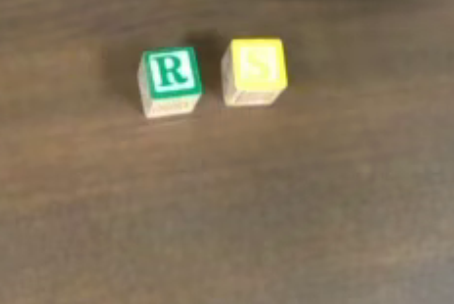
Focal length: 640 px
the yellow cube at (253, 61) width across	3.6 centimetres
depth of the yellow cube at (253, 61)	36.7 centimetres
